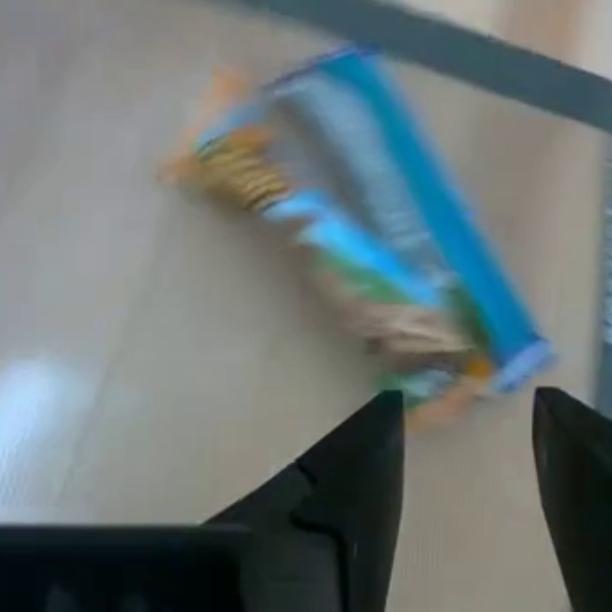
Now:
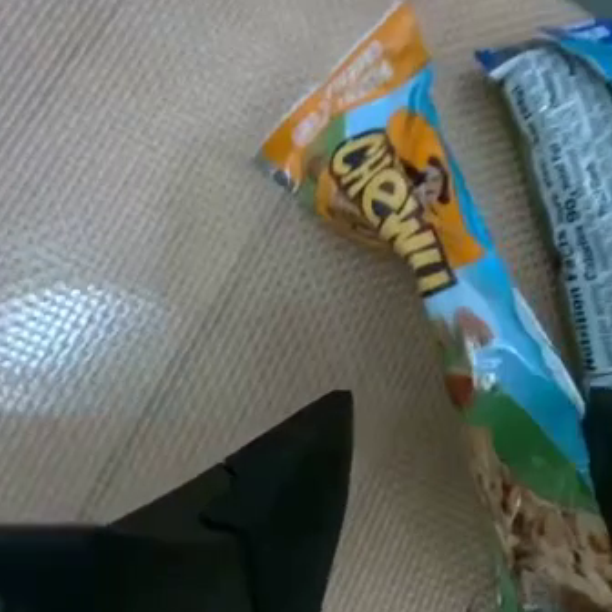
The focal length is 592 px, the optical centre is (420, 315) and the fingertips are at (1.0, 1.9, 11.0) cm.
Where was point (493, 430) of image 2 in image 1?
[336, 270]
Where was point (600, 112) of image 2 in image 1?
[356, 98]
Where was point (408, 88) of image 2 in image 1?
[237, 111]
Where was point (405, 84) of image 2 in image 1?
[234, 109]
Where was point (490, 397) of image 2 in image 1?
[325, 248]
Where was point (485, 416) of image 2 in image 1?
[327, 261]
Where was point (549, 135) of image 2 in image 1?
[326, 119]
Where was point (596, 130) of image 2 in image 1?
[354, 109]
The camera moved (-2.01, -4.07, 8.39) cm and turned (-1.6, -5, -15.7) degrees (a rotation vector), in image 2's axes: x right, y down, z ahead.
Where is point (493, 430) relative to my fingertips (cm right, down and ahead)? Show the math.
Same point in image 1: (336, 270)
Lens distortion: small
Without the rotation = (336, 270) rotated by (1.6, 5, 15.7) degrees = (405, 240)
Disparity in y = 240 − 430 = -190 px
Pixels from centre = 240 − 315 = -75 px
Depth = (focal length × move down − pixels from centre × move ahead) / disparity = (592 × (-4.07) − (-75) × 8.39) / (-190) = (-2409.44 − (-629.25)) / (-190) = -1780.19 / (-190) = 9.4 cm
Right of the camera = (x − centre x) × depth / focal length = (493 − 420) × 9.4 / 592 = 1.2 cm
Down from the camera = (y − centre y) × depth / focal length = (430 − 315) × 9.4 / 592 = 1.8 cm
Offset = (right, down, depth) − fingertips = (1.2, 1.8, 9.4) − (1.0, 1.9, 11.0) = (0.2, -0.1, -1.6) cm
Between the fingers? yes
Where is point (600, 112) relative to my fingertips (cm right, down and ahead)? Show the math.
Same point in image 1: (356, 98)
Lens distortion: small
Without the rotation = (356, 98) rotated by (1.6, 5, 15.7) degrees = (471, 77)
Disparity in x = 471 − 600 = -129 px
Pixels from centre = 471 − 420 = 51 px
Depth = (focal length × move right − pixels from centre × move ahead) / disparity = (592 × (-2.01) − 51 × 8.39) / (-129) = (-1189.92 − 427.89) / (-129) = -1617.81 / (-129) = 12.5 cm
Right of the camera = (x − centre x) × depth / focal length = (600 − 420) × 12.5 / 592 = 3.8 cm
Down from the camera = (y − centre y) × depth / focal length = (112 − 315) × 12.5 / 592 = -4.3 cm
Offset = (right, down, depth) − fingertips = (3.8, -4.3, 12.5) − (1.0, 1.9, 11.0) = (2.8, -6.2, 1.5) cm
Between the fingers? no
